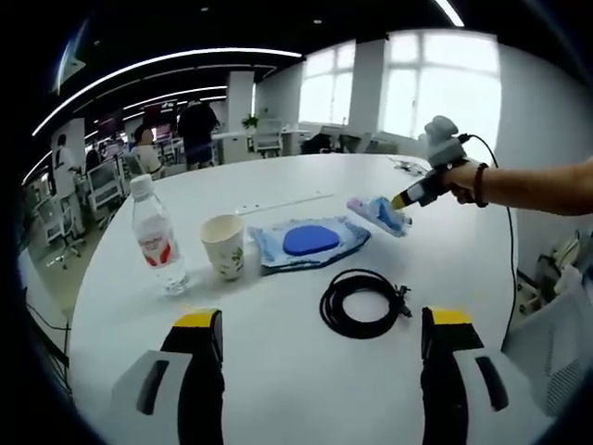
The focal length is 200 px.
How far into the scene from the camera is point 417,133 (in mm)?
2149

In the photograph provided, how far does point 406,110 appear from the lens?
7.093 ft

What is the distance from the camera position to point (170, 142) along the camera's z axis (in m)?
2.277

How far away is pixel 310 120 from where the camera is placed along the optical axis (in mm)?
3871

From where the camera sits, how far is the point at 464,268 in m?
0.325

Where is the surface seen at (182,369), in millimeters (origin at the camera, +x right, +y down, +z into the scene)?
(-50, 53, 47)

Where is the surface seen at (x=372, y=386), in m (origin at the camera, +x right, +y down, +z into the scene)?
(0.060, 0.169, 0.155)

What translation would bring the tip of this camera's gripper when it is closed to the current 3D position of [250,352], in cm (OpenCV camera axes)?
(-7.2, 9.0, 5.8)

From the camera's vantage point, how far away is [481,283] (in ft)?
0.931

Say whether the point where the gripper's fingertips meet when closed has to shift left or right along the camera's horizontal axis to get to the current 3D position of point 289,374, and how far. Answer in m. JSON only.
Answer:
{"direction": "left", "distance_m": 0.025}

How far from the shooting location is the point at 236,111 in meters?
4.485

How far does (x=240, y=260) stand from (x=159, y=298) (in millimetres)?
152

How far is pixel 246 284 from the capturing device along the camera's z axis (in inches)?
10.73

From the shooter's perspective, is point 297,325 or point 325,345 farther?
point 297,325

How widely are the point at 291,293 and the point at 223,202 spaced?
0.370m

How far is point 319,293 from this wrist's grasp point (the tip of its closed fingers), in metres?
0.152

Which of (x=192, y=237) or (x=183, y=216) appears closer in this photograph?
(x=192, y=237)

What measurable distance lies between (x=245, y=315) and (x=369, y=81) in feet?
11.000

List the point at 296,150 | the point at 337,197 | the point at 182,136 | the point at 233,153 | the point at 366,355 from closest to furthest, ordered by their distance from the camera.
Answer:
the point at 366,355 → the point at 337,197 → the point at 182,136 → the point at 233,153 → the point at 296,150

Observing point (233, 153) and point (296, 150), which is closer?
point (233, 153)

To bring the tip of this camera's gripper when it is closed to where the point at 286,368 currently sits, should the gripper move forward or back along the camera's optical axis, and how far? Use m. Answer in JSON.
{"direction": "forward", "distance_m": 0.048}

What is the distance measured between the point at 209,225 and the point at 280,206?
0.838ft

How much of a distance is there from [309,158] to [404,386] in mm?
1088

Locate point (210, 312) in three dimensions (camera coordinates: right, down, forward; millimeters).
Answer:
(-58, 46, 90)

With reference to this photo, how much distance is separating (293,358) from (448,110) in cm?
267.7

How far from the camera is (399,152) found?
242.9 cm

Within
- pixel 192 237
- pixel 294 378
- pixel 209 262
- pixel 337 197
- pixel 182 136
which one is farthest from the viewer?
pixel 182 136
